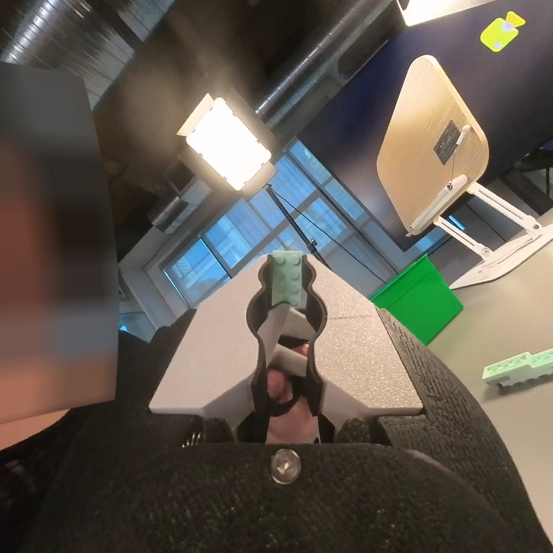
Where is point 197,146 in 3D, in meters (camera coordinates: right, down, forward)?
(-0.304, -0.501, 1.060)

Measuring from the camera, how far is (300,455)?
51mm

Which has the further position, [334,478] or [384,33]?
[384,33]

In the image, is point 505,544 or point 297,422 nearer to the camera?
point 505,544

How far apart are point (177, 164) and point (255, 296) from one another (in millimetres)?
2958

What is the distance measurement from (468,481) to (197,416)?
0.058 m

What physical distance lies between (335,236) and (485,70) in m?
1.867

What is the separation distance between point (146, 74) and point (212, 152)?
173.3 cm

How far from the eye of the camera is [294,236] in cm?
322.8

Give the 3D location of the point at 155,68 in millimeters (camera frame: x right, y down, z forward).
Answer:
(-949, -1638, 2187)

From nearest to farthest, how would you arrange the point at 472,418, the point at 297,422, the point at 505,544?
the point at 505,544, the point at 472,418, the point at 297,422

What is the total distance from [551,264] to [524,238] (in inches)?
9.79

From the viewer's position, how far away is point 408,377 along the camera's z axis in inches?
2.71

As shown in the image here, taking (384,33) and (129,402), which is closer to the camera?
(129,402)

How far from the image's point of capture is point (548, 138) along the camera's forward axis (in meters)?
1.212

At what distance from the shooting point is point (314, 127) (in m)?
1.621

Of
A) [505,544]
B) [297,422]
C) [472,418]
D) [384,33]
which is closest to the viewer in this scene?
[505,544]

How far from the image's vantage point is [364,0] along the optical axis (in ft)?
7.418

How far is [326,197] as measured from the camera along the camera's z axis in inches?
122.56

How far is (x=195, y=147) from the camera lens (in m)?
1.060

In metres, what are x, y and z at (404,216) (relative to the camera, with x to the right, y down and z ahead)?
(0.339, -0.159, 0.696)

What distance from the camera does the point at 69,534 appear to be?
0.045 metres
